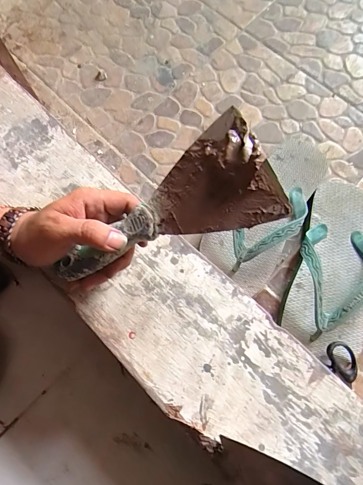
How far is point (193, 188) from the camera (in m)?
0.246
